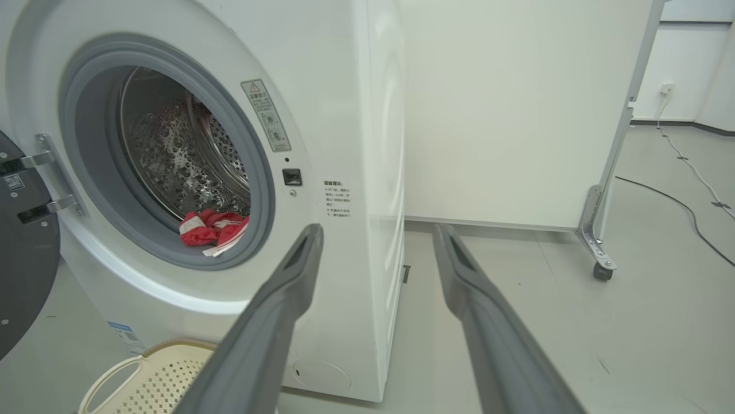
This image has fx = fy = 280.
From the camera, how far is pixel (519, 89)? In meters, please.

about 0.763 m

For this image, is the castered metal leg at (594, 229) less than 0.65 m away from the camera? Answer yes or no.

no

